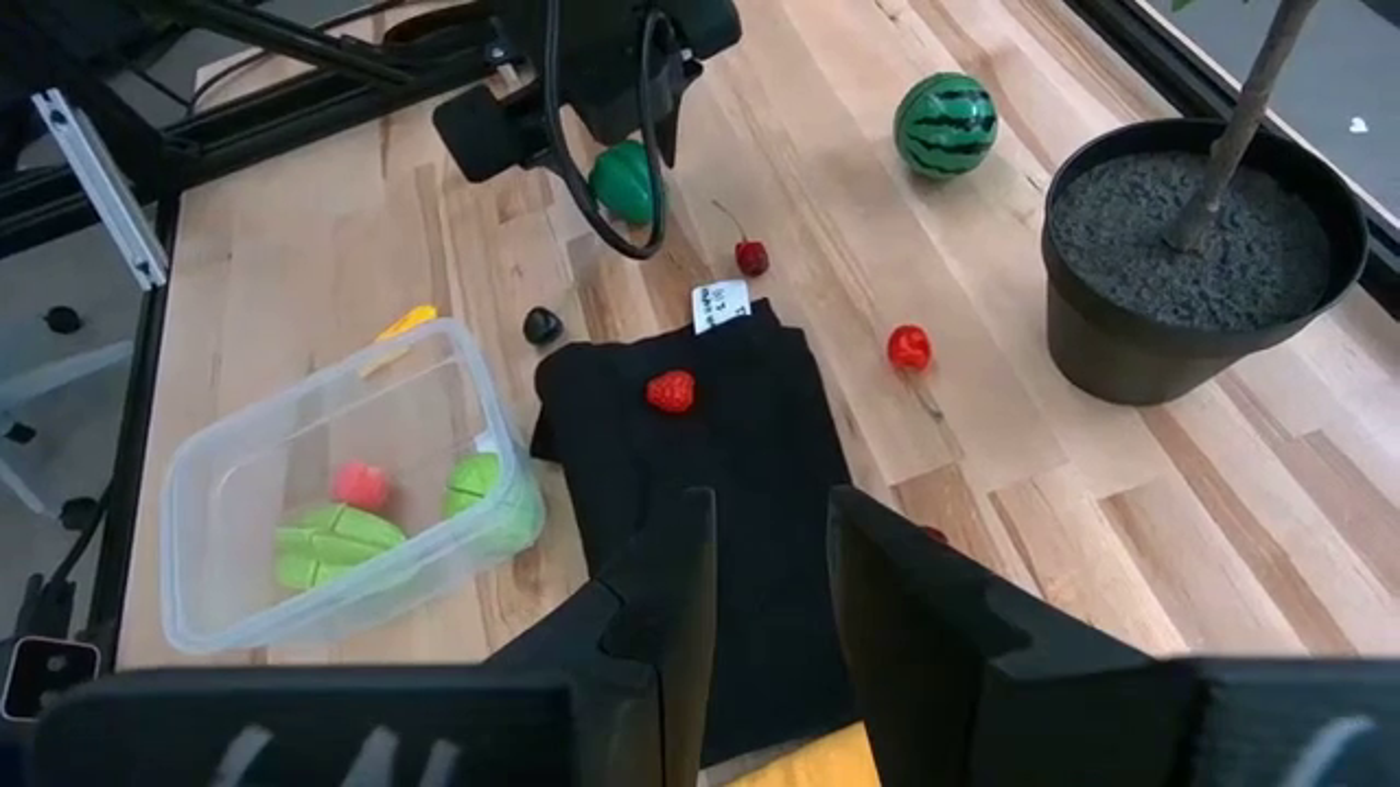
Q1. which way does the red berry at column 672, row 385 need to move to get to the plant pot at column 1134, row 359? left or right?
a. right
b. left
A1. a

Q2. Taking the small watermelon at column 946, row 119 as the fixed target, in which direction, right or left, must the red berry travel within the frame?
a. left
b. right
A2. b

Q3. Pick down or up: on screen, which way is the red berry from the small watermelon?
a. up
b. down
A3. b

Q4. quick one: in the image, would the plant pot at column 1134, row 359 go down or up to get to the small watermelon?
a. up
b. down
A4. a

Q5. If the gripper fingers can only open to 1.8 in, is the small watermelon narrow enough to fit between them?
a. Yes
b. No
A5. b

